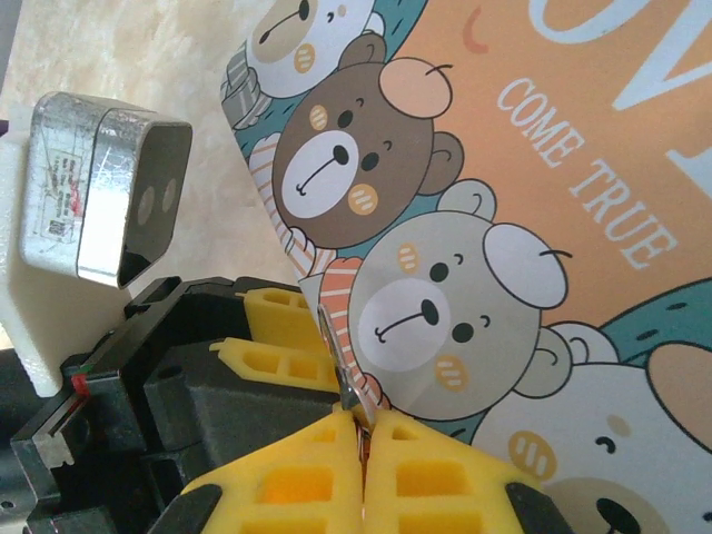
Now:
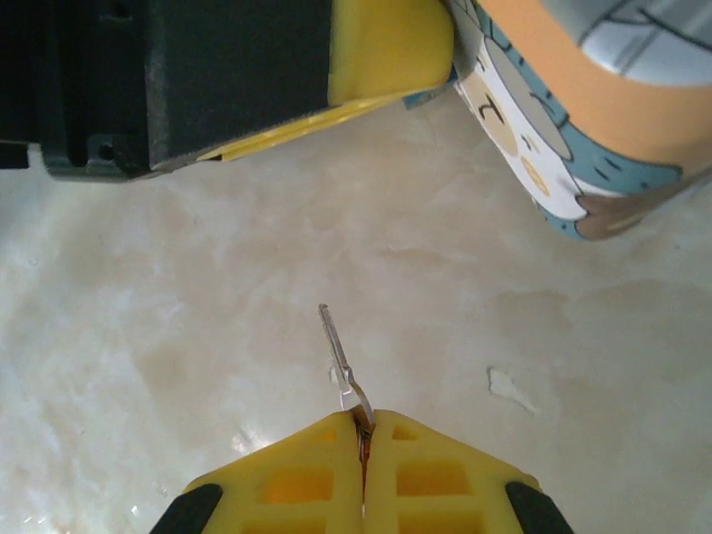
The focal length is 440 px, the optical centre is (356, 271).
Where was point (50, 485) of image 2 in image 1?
out of view
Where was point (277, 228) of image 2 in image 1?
hidden
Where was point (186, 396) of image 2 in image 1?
out of view
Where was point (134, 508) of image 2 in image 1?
out of view
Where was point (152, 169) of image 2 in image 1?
moved
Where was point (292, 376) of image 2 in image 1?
out of view
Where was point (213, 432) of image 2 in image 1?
out of view
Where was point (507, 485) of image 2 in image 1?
on the gripper
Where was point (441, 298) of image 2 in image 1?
out of view
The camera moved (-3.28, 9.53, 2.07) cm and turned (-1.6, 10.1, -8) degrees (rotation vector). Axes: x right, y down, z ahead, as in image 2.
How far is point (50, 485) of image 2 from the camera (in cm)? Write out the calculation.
Match in image 1: out of view, so can't triangulate
Depth by eye ≈ 18.8 cm
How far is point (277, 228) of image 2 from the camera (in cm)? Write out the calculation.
Match in image 1: hidden, so can't triangulate
Depth by eye ≈ 16.6 cm
